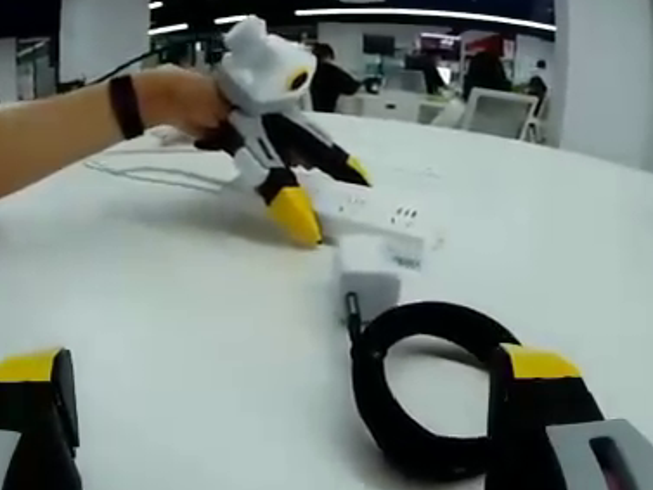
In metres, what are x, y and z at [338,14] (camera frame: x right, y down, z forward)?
(0.268, -3.433, 4.726)

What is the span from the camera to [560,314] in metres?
0.233

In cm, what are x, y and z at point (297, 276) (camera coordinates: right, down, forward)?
(-2.1, 2.3, 27.0)

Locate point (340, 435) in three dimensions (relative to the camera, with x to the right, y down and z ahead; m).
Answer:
(0.008, 0.087, 0.151)

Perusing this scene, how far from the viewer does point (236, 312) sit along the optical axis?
22.6cm

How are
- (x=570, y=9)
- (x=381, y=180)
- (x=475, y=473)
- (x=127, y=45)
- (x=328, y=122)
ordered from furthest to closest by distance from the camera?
(x=127, y=45) > (x=570, y=9) > (x=328, y=122) > (x=381, y=180) > (x=475, y=473)

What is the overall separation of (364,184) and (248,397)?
274 millimetres

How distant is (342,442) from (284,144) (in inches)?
11.60

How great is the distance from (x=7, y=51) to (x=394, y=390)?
668.2 centimetres

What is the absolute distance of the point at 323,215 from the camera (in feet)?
1.025

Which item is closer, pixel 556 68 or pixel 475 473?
pixel 475 473

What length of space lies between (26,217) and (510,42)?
6.195 m

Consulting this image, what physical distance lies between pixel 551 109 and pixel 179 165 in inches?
132.14

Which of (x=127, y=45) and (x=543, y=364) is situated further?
(x=127, y=45)

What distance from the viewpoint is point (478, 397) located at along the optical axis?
17.1 cm

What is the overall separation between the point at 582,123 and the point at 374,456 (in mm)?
3107

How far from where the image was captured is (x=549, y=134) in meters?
2.734

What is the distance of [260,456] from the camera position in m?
0.137

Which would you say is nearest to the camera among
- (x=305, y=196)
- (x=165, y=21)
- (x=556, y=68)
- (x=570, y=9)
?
(x=305, y=196)

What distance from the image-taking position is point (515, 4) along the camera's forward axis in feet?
13.427

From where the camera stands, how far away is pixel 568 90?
221.2 cm

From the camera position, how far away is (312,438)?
0.487 ft

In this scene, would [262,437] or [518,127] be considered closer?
[262,437]
